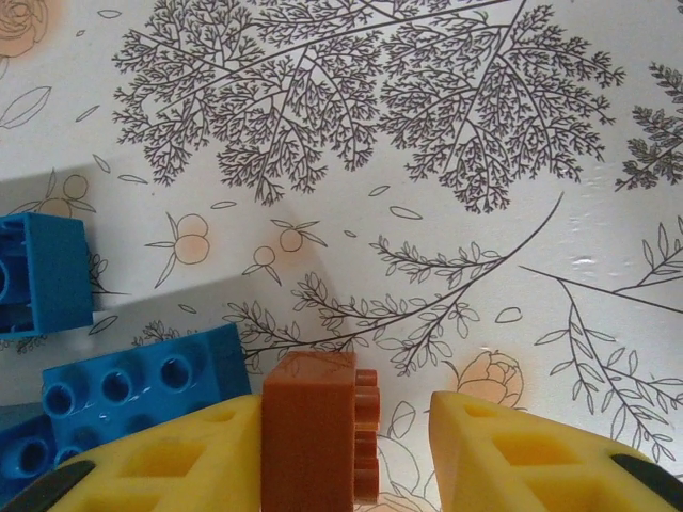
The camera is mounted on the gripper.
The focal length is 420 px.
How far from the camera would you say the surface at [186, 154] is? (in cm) That's 12 centimeters.
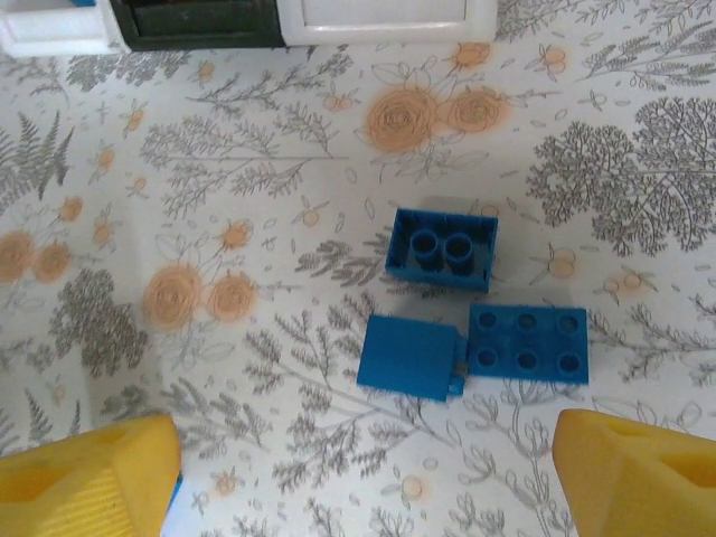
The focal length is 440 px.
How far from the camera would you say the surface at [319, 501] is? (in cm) That's 21 centimeters.
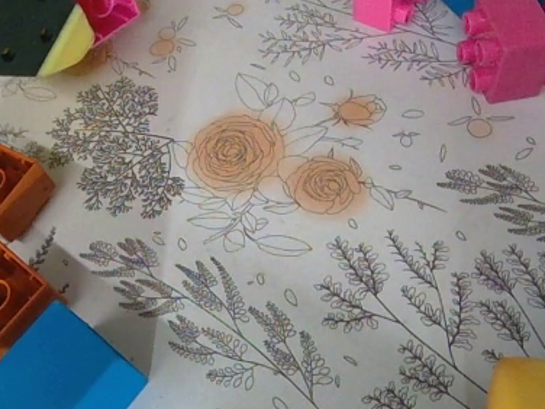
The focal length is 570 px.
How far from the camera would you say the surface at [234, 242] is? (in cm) That's 22 centimeters.
